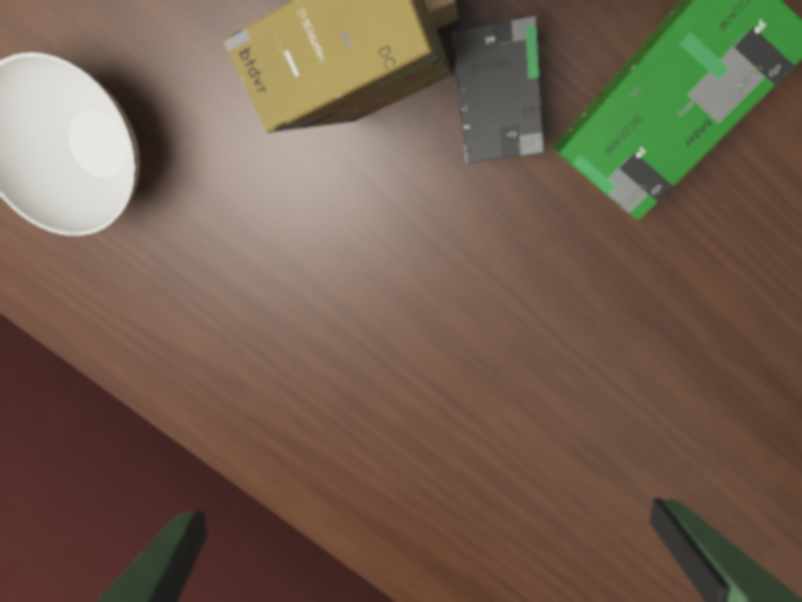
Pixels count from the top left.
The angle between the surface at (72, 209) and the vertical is 37 degrees.
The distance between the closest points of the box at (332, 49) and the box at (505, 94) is 0.3 centimetres.
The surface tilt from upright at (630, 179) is 90 degrees.
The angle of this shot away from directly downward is 22 degrees.
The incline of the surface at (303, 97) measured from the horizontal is 0 degrees.
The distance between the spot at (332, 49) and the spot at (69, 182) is 26.0 centimetres.
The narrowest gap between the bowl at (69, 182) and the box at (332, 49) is 11.5 centimetres.
